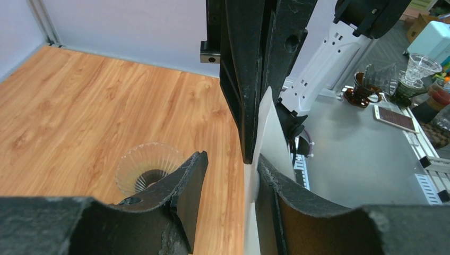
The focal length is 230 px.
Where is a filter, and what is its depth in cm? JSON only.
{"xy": [152, 160], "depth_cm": 36.3}
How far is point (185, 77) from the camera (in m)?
0.761
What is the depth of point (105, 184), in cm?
49.1
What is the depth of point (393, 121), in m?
0.788
